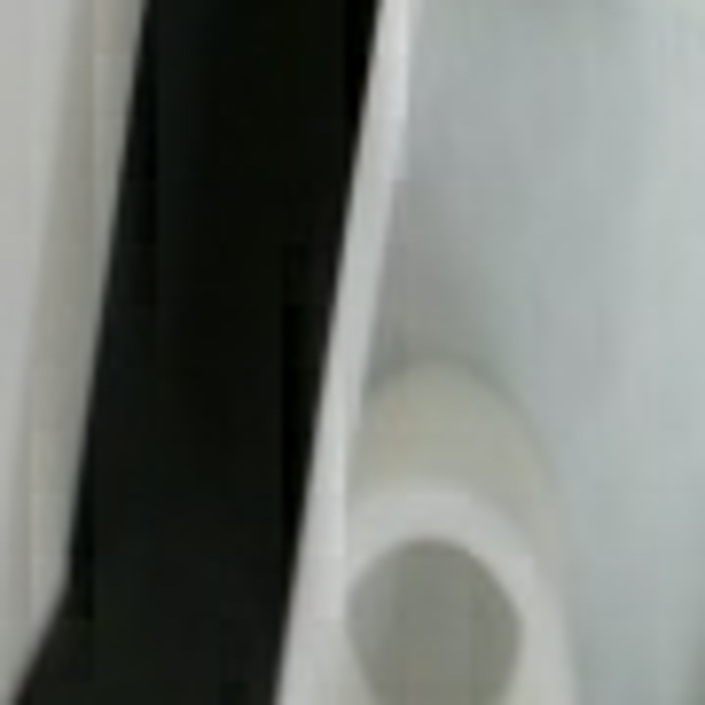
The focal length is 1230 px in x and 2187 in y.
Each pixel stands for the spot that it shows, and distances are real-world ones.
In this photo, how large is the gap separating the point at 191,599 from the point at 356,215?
49mm

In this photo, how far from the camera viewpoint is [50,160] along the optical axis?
0.444 ft

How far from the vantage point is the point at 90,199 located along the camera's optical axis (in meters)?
0.15

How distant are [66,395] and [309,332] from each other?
30mm

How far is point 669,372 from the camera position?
15.9 cm

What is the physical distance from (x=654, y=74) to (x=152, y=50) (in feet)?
0.21

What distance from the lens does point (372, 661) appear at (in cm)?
16.8

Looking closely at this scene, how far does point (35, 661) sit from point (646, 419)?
0.275 feet

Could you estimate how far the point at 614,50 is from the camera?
153 millimetres

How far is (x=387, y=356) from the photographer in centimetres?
16.2

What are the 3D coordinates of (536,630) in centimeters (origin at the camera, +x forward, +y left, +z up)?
(13.8, -2.1, -1.8)

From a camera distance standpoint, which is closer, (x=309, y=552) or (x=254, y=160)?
(x=309, y=552)

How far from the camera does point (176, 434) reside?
0.17 metres

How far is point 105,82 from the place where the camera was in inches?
5.90

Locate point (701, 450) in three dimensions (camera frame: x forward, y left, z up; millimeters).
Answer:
(160, -46, -7)

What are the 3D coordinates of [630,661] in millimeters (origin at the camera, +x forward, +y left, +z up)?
(166, -38, -24)

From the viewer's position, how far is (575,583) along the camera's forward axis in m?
0.17

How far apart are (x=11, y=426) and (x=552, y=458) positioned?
0.07 metres

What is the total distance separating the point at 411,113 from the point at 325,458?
0.03m
